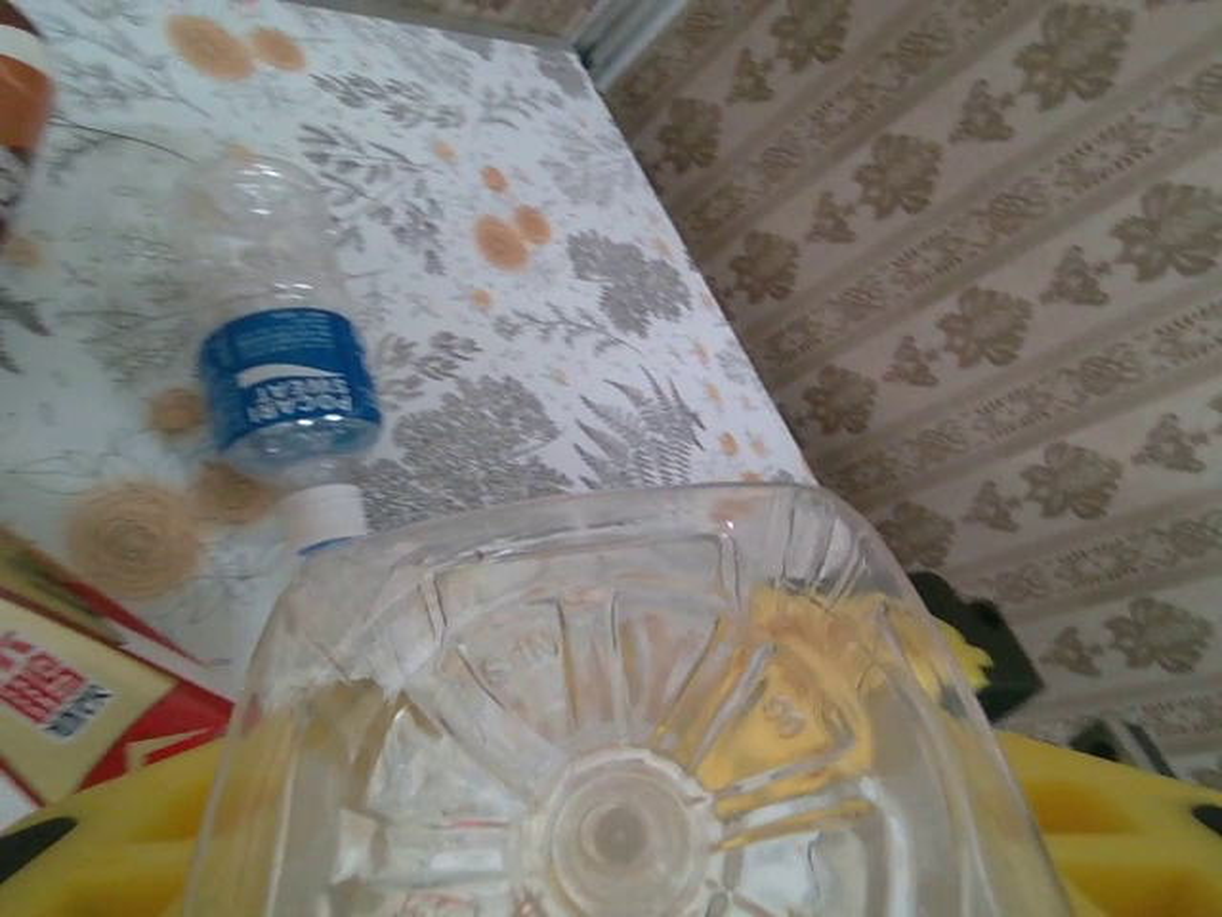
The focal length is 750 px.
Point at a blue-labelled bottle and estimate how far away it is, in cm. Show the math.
Pixel: (287, 381)
Endpoints: (198, 370), (356, 330)
Span in the image = sqrt((356 - 198)**2 + (370 - 330)**2) = 163 px
Real span ~ 6.0 cm
Distance = focal length * real span / span in the image = 750 * 6.0 / 163 = 27.6 cm
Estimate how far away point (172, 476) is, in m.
0.288
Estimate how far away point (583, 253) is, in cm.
53.2
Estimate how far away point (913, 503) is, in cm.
66.2
